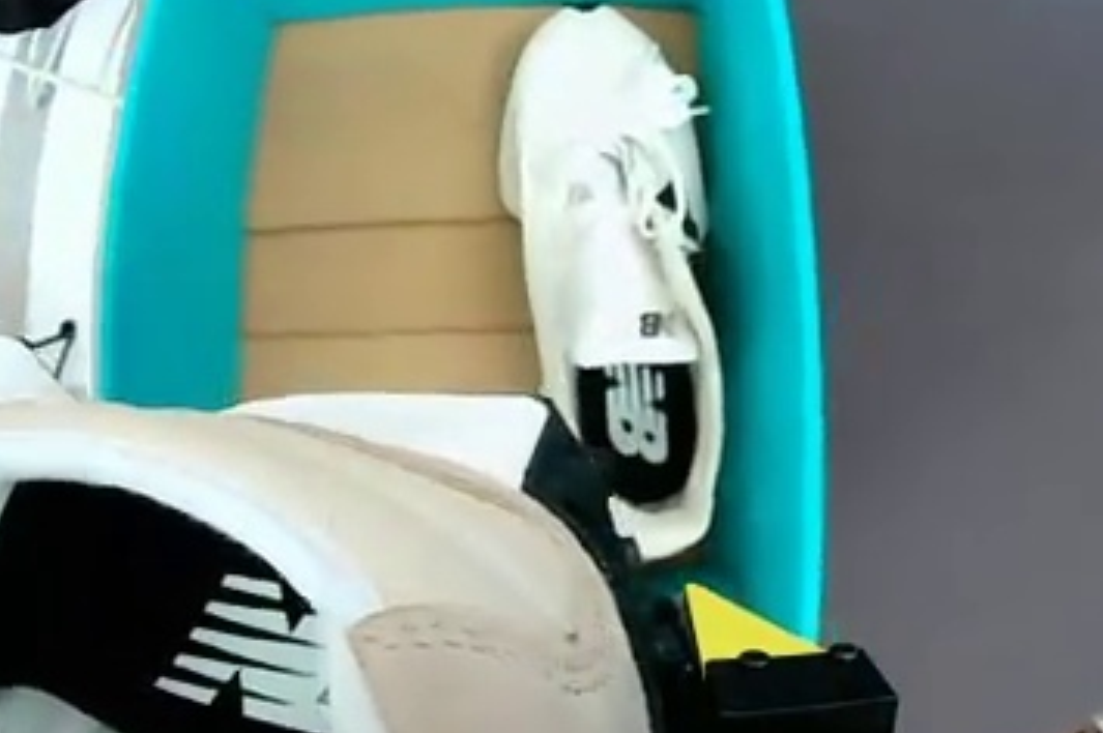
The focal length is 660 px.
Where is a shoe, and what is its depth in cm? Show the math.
Position in the image: (594, 166)
Endpoints: (529, 291), (693, 277)
Size in the image = sqrt((693 - 529)^2 + (291 - 277)^2) = 165 px
Real size ≈ 7.2 cm
Distance = focal length * real size / size in the image = 660 * 7.2 / 165 = 28.8 cm
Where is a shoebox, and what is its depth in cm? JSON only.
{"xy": [312, 237], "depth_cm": 35.4}
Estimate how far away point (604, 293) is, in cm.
27.7
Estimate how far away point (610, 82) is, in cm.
30.7
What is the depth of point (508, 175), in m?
0.351
